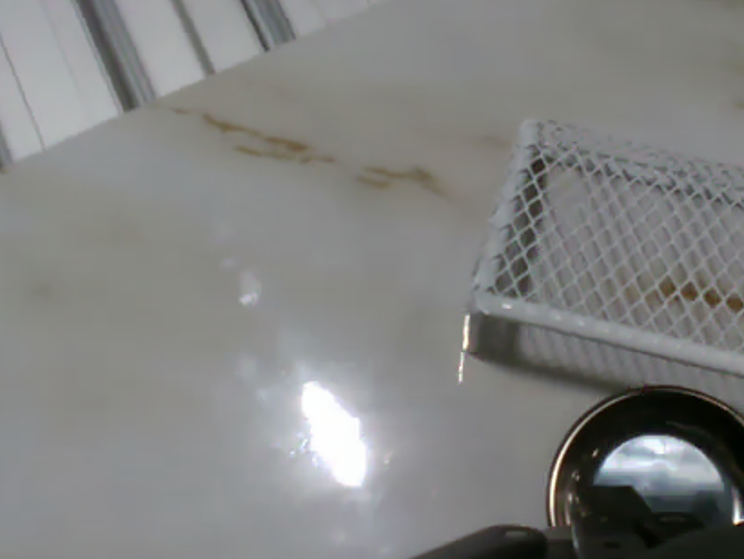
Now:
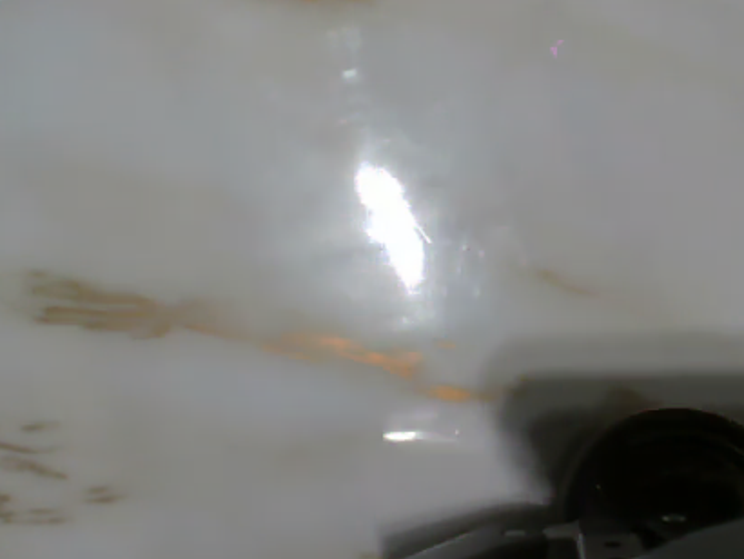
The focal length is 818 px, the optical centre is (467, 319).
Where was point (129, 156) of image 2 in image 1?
out of view
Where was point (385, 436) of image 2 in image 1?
out of view
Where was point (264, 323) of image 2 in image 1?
out of view
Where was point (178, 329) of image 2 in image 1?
out of view
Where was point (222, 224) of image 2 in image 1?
out of view
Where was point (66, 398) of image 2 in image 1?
out of view
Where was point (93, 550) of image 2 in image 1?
out of view
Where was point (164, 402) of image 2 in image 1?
out of view
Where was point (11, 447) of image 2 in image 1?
out of view
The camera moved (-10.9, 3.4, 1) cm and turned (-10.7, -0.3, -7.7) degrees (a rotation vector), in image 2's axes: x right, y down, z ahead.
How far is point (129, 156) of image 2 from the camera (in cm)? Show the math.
Same point in image 1: out of view, so can't triangulate
Depth by eye ≈ 21.1 cm
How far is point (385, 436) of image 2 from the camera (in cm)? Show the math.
Same point in image 1: out of view, so can't triangulate
Depth by eye ≈ 21.3 cm
